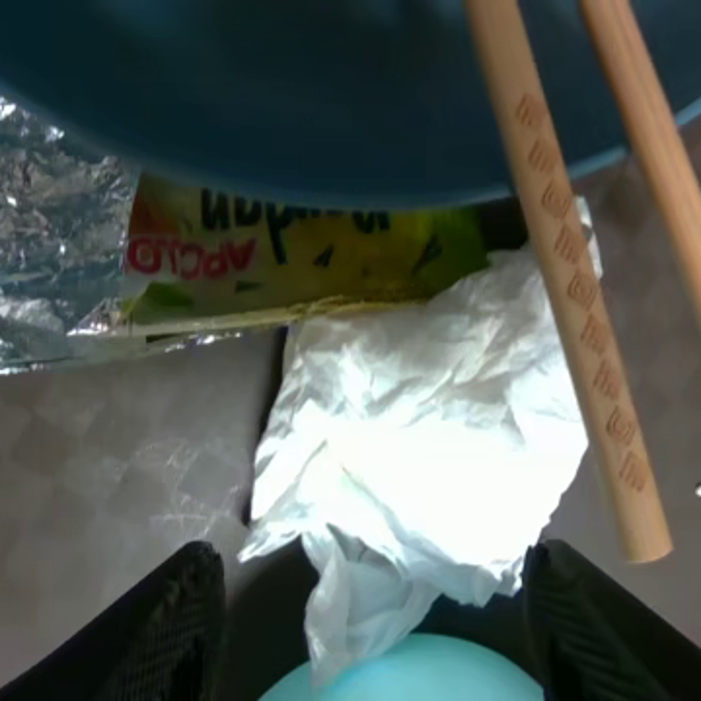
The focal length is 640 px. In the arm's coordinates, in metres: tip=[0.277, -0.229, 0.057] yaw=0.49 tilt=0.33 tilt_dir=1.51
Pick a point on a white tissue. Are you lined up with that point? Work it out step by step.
White tissue: pixel (423, 448)
Spot straight below the gripper: (327, 465)
Offset right in the image ≈ 0.020 m
Offset up in the image ≈ 0.005 m
Image right, in the arm's axes = (cos(yaw), sin(yaw)) = (cos(0.49), sin(0.49)) = (0.882, 0.471)
Image up, in the arm's axes = (-sin(yaw), cos(yaw)) = (-0.471, 0.882)
Move = offset right × image right + offset up × image up = 0.020 × (0.882, 0.471) + 0.005 × (-0.471, 0.882) = (0.015, 0.014) m
Goal = tip + move = (0.277, -0.229) + (0.015, 0.014) = (0.292, -0.215) m
Length of the move = √(0.015² + 0.014²) = 0.021 m
Lined up (within 0.02 m)? 0.021 ≥ 0.02, so no
